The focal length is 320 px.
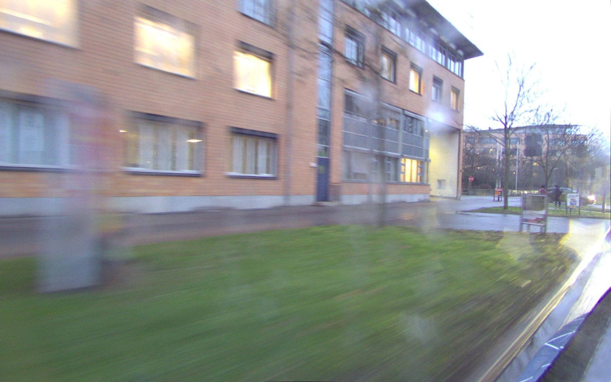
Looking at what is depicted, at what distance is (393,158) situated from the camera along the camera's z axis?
2248cm

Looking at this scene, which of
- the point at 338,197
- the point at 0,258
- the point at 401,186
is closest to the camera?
the point at 0,258

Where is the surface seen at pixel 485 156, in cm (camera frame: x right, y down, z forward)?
(2604, -424, 4461)

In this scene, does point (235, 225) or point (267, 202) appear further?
point (267, 202)

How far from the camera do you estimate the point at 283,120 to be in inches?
591

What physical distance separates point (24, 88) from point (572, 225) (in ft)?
63.3

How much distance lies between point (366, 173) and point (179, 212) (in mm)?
12238

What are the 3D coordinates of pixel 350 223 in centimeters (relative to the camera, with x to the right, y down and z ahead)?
(147, 106, 946)

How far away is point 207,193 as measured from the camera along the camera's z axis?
12.5 m

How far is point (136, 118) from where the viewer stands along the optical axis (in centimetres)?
1095

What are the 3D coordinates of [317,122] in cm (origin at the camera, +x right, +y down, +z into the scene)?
(82, -329, 1653)

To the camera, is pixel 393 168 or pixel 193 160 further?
pixel 393 168

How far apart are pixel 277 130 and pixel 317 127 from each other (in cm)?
409

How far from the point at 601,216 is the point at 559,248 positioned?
14.3m

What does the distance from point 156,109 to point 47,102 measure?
2.99 metres

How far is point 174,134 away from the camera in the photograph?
39.8 ft

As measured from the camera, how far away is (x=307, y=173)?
16152mm

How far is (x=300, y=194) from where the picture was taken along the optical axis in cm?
1590

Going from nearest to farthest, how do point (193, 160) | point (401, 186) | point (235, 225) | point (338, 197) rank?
point (235, 225) → point (193, 160) → point (338, 197) → point (401, 186)

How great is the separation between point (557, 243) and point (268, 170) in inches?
448

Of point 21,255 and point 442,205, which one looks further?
point 442,205

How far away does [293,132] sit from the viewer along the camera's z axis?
15.5 metres

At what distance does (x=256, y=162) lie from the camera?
582 inches
